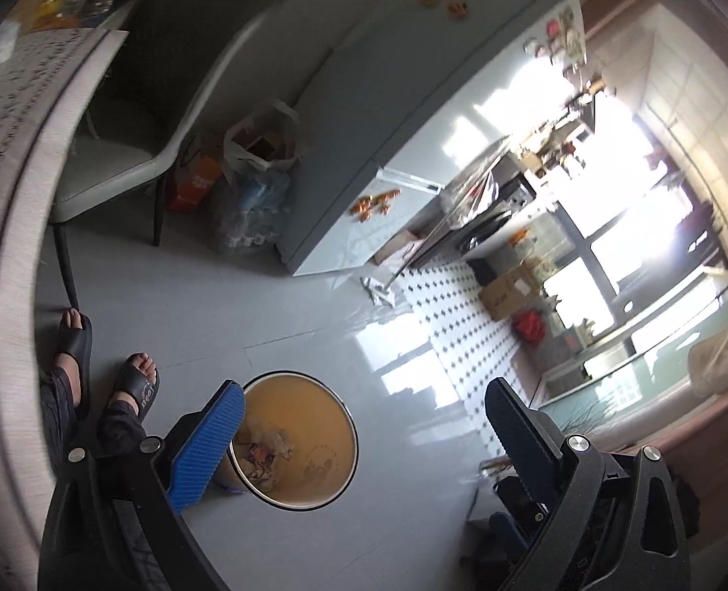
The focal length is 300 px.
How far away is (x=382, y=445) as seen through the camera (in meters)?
1.030

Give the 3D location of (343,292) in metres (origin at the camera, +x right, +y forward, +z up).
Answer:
(-0.090, 1.343, 0.016)

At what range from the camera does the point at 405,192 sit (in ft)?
3.394

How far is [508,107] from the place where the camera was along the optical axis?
79.7 cm

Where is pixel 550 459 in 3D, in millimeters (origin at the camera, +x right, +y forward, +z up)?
(52, 63, -45)

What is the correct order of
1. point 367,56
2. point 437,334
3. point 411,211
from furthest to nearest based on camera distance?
point 437,334, point 411,211, point 367,56

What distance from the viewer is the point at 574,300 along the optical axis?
2.339 m

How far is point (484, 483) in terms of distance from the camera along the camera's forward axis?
3.963 ft

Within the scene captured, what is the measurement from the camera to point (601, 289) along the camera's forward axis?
2.129 metres

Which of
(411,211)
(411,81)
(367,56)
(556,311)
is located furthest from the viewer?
(556,311)

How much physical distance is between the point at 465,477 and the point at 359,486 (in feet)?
2.055

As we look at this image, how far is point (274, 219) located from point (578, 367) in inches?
107.53

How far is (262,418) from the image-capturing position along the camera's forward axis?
1.993 ft

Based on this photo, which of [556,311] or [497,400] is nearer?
[497,400]

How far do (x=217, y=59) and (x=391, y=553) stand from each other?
146.5 centimetres

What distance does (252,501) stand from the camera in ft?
2.124

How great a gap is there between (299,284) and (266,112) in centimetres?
68.3

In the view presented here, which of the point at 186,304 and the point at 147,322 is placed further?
the point at 186,304

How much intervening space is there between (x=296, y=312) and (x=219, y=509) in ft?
2.430

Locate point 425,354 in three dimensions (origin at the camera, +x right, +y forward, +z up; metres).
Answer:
(0.312, 1.489, -0.297)

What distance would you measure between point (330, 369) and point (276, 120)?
36.82 inches

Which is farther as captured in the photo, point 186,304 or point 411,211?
point 411,211

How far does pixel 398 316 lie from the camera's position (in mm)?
1511
